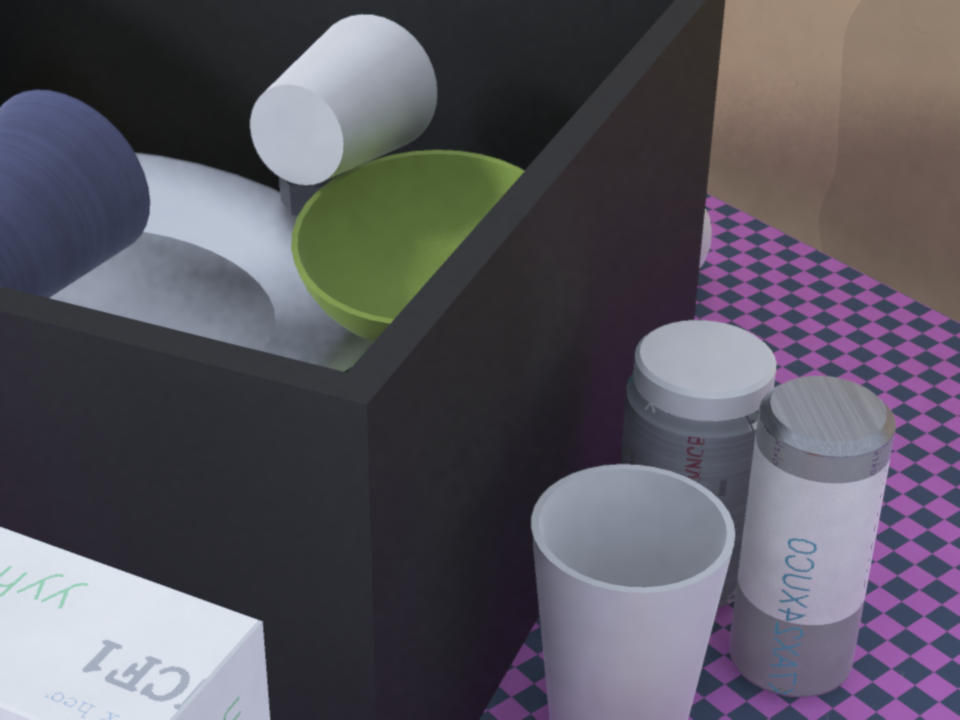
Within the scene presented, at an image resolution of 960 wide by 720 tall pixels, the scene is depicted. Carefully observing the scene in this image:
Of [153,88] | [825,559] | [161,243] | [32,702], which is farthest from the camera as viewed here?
[153,88]

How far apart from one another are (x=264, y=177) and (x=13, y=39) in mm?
174

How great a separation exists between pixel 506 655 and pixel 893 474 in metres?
0.245

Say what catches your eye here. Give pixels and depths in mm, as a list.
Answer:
- cup (345, 101): 770 mm

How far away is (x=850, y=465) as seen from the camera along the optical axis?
0.640 m

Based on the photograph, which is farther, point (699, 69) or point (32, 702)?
point (699, 69)

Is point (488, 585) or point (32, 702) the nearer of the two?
point (32, 702)

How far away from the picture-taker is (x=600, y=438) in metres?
0.785

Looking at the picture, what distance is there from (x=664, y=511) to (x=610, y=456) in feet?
0.482

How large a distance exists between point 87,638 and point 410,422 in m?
0.143

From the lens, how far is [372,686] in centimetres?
56.9

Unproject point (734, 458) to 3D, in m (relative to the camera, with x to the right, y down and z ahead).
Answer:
(0.107, 0.041, 0.704)

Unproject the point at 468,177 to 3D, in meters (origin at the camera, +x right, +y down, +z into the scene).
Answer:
(-0.006, -0.088, 0.812)

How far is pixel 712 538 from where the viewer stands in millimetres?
647

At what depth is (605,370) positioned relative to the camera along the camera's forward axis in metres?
0.765

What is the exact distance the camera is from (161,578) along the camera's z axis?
1.915 ft

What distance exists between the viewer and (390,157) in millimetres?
808

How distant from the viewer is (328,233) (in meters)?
0.796
